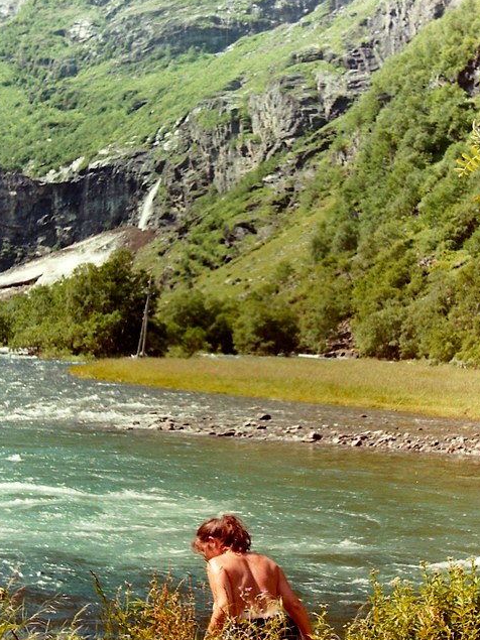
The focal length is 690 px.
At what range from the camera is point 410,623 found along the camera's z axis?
6.33m

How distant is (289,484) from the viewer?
64.2 ft

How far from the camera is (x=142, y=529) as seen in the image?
593 inches

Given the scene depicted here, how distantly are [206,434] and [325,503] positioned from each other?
1204 cm

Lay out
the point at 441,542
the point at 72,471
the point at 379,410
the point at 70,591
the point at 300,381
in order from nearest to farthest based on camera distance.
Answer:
the point at 70,591, the point at 441,542, the point at 72,471, the point at 379,410, the point at 300,381

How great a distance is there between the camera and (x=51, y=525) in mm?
15167

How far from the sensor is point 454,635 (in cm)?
619

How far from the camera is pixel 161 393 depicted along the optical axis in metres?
48.3

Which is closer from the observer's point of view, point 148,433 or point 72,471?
point 72,471

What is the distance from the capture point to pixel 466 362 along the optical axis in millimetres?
72634

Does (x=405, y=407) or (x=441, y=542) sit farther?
(x=405, y=407)

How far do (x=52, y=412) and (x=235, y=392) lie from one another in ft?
54.6

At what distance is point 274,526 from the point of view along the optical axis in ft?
50.2

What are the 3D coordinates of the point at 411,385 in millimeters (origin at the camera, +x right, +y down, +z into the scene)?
(11956, 4576, 48023)

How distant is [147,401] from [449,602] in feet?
120

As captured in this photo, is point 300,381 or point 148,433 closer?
point 148,433

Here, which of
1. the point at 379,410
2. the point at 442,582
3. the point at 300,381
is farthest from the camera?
the point at 300,381

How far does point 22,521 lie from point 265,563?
9.86m

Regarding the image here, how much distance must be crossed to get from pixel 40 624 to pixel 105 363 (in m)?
67.2

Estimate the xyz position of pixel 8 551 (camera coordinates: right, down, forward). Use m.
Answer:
(-4.37, 4.39, 13.08)

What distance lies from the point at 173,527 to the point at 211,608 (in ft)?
15.8

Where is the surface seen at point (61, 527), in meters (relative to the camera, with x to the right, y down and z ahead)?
(-3.89, 4.52, 15.05)

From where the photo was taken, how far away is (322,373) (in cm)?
6074
